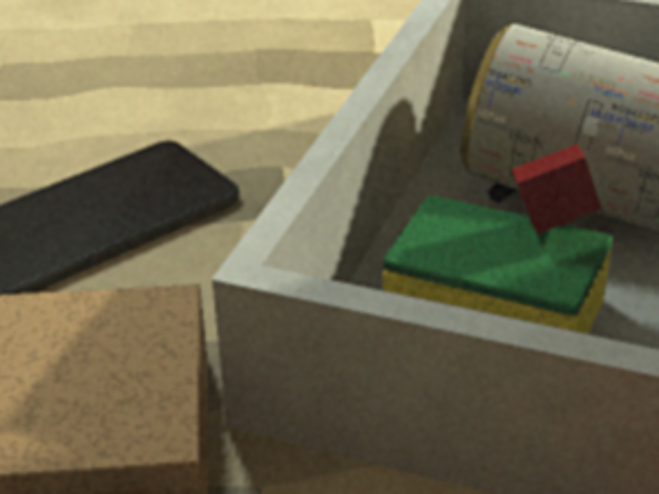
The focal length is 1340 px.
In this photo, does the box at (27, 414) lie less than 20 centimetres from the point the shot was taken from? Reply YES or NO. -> NO
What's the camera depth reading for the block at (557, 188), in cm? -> 57.0 centimetres
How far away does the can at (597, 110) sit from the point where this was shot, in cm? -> 60.6 centimetres
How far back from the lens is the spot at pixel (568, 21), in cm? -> 70.6 centimetres
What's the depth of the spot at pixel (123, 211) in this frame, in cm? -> 66.1 centimetres
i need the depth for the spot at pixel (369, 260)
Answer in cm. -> 63.2 centimetres
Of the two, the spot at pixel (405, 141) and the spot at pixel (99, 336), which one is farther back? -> The spot at pixel (405, 141)
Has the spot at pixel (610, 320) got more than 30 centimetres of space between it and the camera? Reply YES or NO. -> YES
